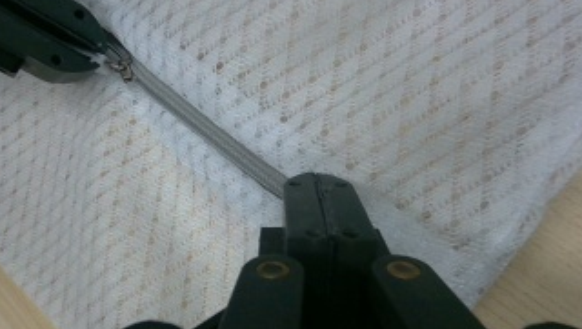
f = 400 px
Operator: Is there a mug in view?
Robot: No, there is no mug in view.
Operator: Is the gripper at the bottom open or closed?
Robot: The gripper at the bottom is closed.
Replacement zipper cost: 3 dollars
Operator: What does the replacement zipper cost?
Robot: The replacement zipper costs 3 dollars.
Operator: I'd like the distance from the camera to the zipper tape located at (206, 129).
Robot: About 122mm.
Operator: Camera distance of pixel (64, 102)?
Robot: About 140mm.
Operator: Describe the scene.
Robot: A white mesh-like fabric with a grey zipper lies on a light wooden surface. A black gripper reaches in from the bottom, and another black gripper-like part is at the upper left by the zipper's metal pull.
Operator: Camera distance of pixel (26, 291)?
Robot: About 135mm.
